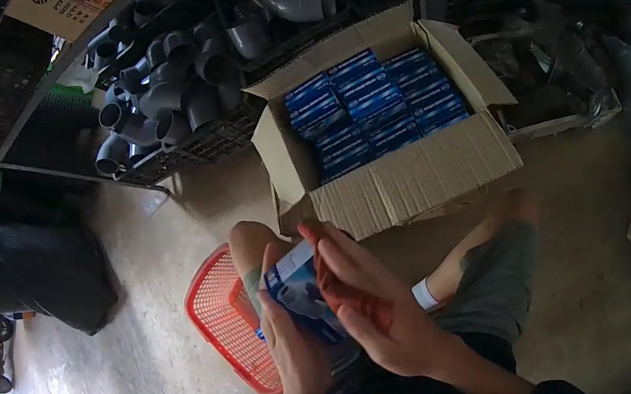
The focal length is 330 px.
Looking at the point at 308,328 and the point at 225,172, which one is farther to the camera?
the point at 225,172

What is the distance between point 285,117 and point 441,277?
50.1cm

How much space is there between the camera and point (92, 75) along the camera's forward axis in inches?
23.49

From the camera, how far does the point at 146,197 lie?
1355 millimetres

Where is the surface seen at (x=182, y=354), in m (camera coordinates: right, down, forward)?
(-0.576, 0.671, 1.196)

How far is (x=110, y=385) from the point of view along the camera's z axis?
1.340m

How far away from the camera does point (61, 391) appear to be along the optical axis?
1.483m

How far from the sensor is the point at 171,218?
131.1 centimetres

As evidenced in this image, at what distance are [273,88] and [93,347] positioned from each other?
70.10 inches

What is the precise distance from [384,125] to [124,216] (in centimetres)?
137.9

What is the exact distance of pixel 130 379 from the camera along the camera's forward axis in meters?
1.306

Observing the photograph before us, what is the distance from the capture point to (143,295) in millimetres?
1318

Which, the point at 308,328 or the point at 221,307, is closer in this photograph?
the point at 308,328

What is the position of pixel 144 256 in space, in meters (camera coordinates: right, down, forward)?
(-0.796, 0.262, 1.351)

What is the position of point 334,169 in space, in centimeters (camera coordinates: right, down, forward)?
(3.6, -5.4, 62.9)

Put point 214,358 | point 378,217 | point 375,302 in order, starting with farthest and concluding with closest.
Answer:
1. point 214,358
2. point 378,217
3. point 375,302

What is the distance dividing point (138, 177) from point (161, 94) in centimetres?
41.1

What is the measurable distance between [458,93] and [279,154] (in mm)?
363

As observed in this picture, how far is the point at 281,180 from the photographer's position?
0.619 m

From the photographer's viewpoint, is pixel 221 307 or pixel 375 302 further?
pixel 221 307

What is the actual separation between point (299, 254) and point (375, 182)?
0.238 metres

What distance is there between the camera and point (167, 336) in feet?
4.083

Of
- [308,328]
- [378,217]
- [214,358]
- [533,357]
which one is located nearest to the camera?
[308,328]
